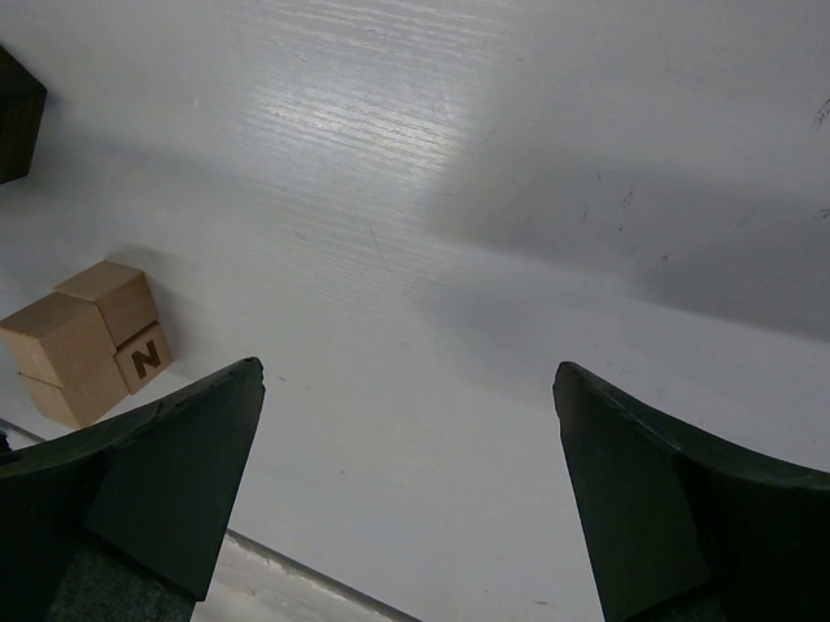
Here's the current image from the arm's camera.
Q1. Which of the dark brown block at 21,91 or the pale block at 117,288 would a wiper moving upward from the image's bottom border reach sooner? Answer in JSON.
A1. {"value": "the pale block"}

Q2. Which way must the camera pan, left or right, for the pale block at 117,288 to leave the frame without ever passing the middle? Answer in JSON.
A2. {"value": "right"}

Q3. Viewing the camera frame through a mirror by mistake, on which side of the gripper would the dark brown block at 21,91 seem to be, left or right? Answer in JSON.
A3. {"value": "right"}

